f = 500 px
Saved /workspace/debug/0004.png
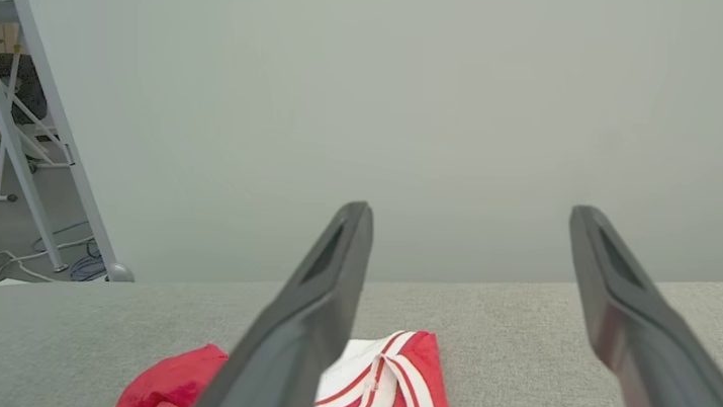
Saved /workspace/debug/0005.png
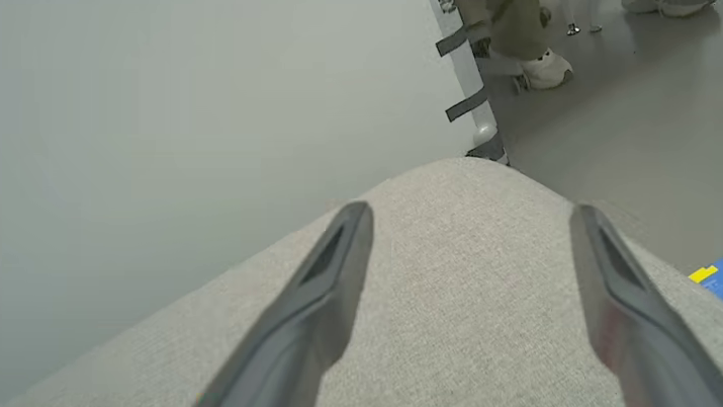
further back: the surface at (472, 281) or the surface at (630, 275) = the surface at (472, 281)
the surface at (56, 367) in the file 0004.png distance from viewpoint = 44.7 centimetres
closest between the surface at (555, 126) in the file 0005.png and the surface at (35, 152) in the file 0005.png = the surface at (35, 152) in the file 0005.png
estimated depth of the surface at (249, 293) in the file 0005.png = 41.3 centimetres
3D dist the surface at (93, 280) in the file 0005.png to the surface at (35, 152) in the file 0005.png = 17.2 centimetres
